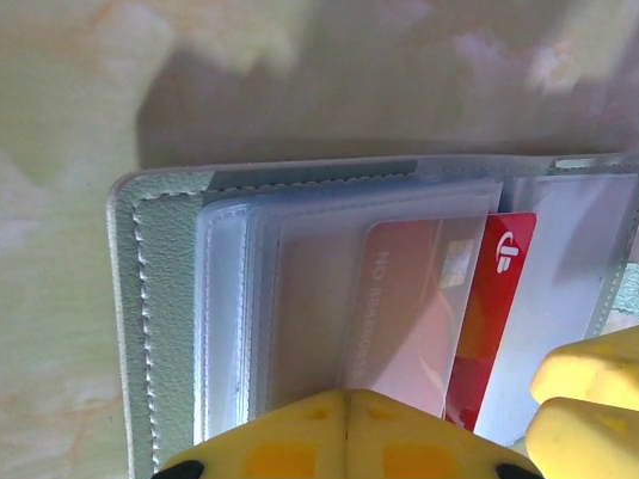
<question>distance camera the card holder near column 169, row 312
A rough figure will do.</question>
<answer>7cm</answer>
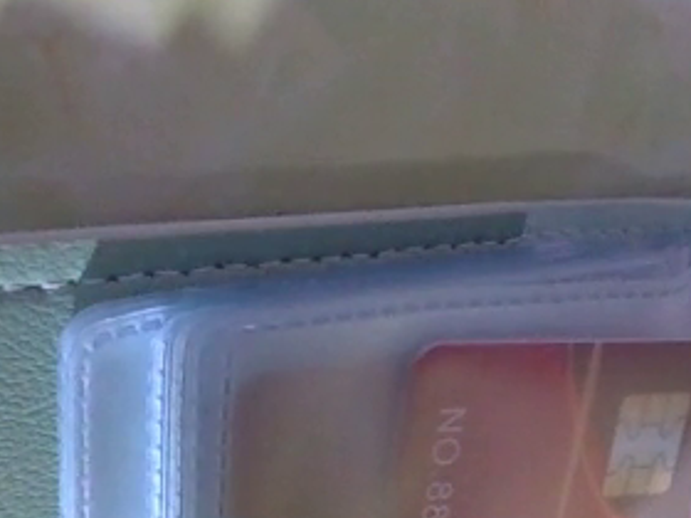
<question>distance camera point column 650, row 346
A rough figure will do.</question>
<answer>9cm</answer>
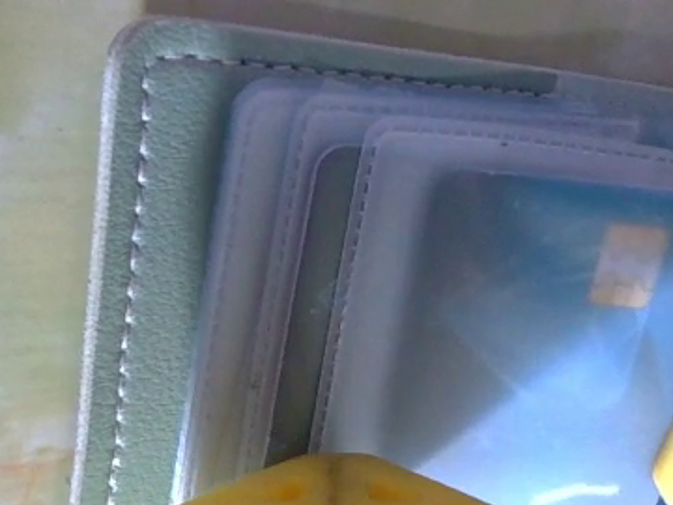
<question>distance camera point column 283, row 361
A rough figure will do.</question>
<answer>9cm</answer>
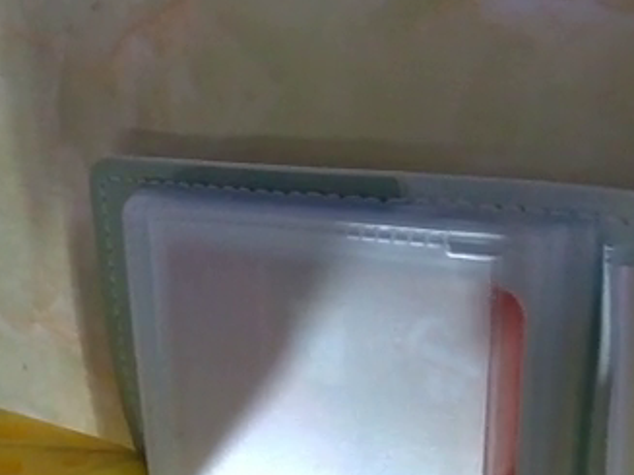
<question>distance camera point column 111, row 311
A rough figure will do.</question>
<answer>14cm</answer>
